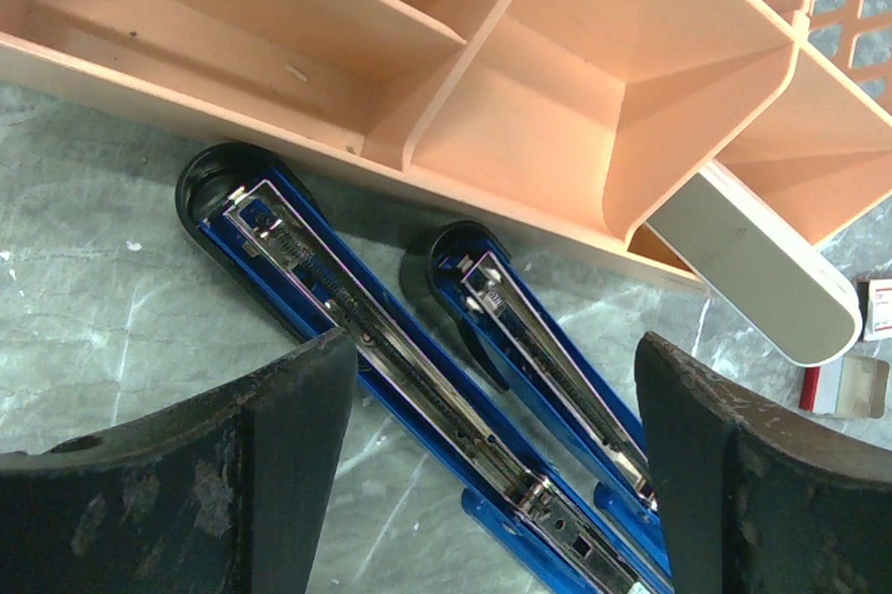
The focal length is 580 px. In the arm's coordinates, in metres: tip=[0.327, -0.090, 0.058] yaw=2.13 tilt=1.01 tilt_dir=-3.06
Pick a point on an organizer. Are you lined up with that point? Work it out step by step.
Organizer: pixel (516, 84)
Spot straight below the gripper: (440, 329)
Offset right in the picture ≈ 0.021 m
Offset up in the picture ≈ 0.074 m
Picture right, in the arm's axes = (cos(yaw), sin(yaw)) = (cos(2.13), sin(2.13)) = (-0.531, 0.848)
Picture up, in the arm's axes = (-sin(yaw), cos(yaw)) = (-0.848, -0.531)
Move = offset right × picture right + offset up × picture up = 0.021 × (-0.531, 0.848) + 0.074 × (-0.848, -0.531) = (-0.074, -0.021) m
Target = tip + move = (0.327, -0.090) + (-0.074, -0.021) = (0.253, -0.111) m
Length of the move = √((-0.074)² + (-0.021)²) = 0.077 m
Lined up (within 0.02 m)? 0.077 ≥ 0.02, so no
